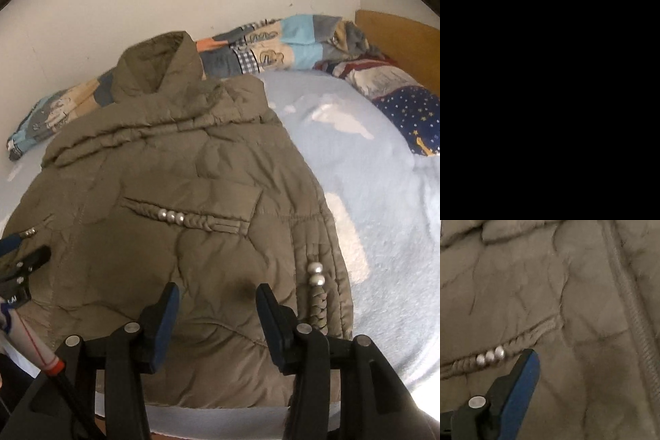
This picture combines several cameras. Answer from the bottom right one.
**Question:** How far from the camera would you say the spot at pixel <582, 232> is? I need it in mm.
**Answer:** 239 millimeters

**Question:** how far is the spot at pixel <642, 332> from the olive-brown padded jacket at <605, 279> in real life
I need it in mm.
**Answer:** 59 millimeters

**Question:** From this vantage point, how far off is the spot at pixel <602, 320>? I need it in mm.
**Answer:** 180 millimeters

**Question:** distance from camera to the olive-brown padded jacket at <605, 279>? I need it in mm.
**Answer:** 197 millimeters

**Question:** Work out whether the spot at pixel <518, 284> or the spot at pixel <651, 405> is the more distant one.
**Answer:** the spot at pixel <518, 284>

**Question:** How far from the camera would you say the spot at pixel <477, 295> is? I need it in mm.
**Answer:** 239 millimeters

